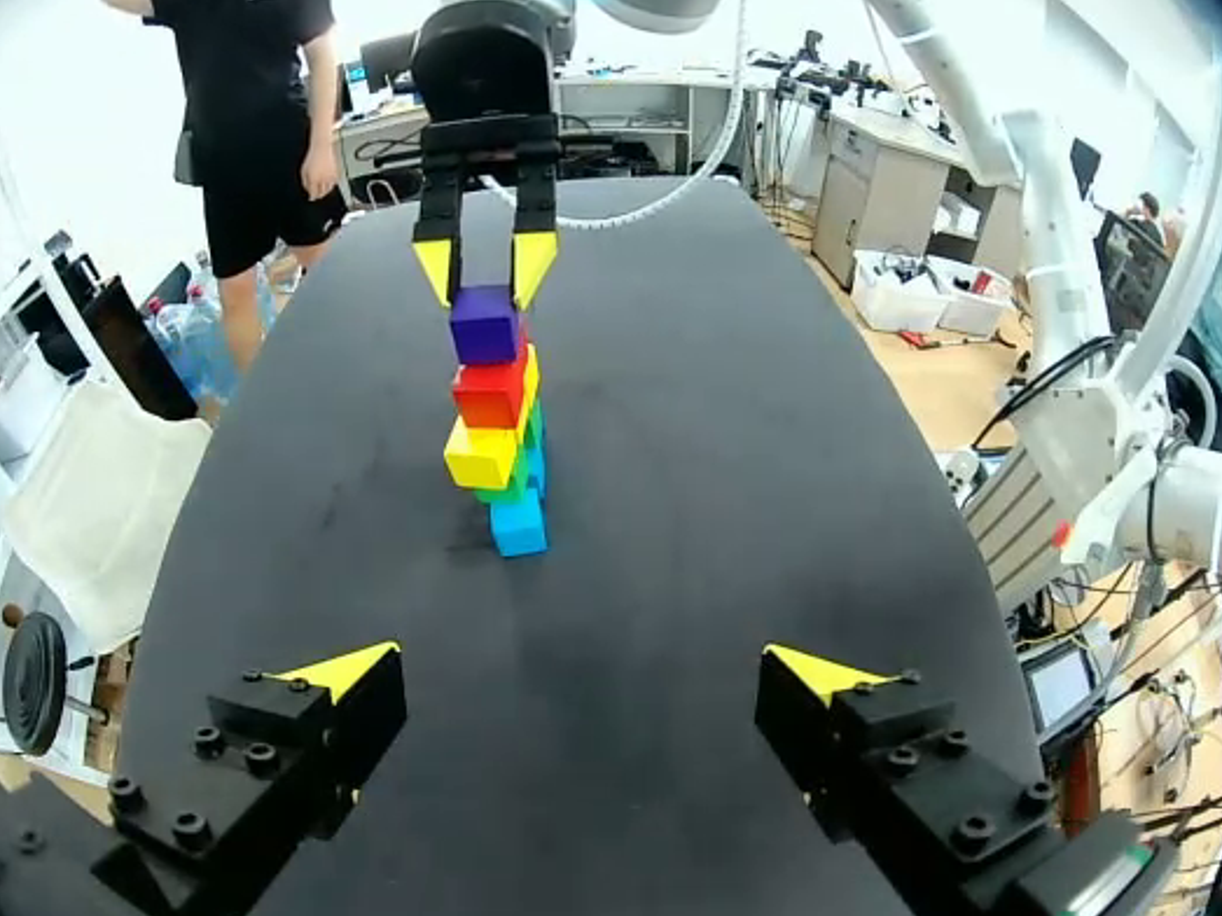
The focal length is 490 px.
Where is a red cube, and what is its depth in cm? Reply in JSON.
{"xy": [487, 391], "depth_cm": 24.2}
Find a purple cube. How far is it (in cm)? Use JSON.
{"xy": [487, 321], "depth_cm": 22.5}
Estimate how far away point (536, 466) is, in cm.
32.5
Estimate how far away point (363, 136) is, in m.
2.396
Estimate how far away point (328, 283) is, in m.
0.579
